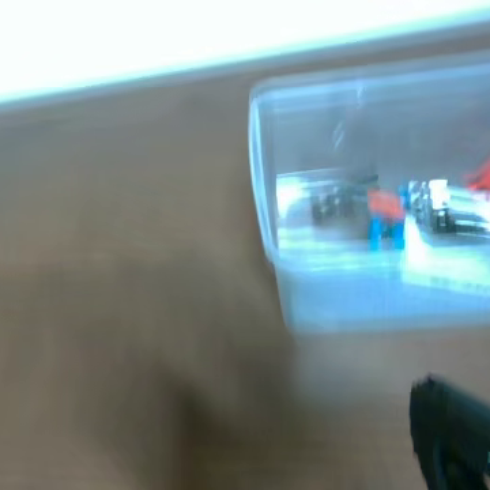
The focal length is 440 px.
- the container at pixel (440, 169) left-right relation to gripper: right
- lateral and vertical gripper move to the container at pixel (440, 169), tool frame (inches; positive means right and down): (9, 2)
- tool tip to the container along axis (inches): 13
